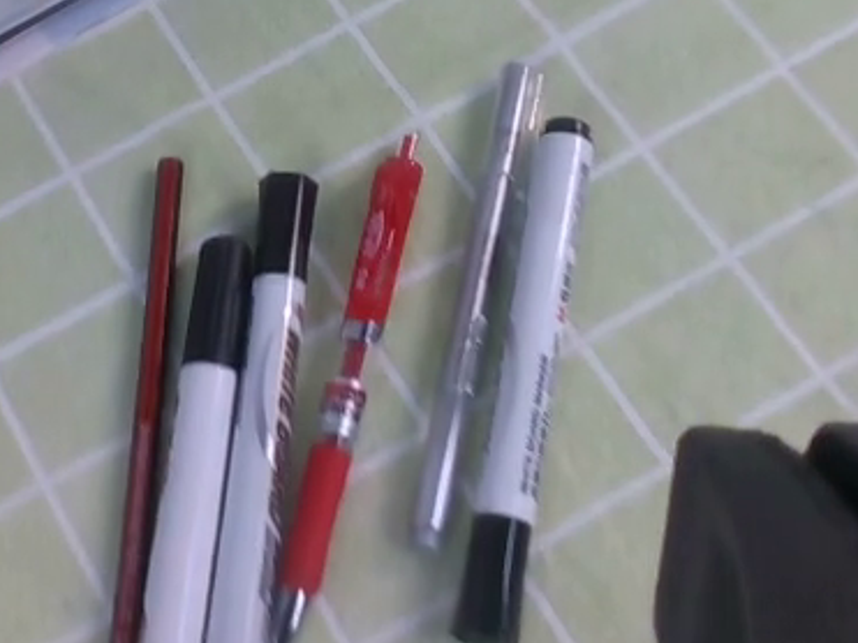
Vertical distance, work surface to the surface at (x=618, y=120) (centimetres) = 0
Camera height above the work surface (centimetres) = 36
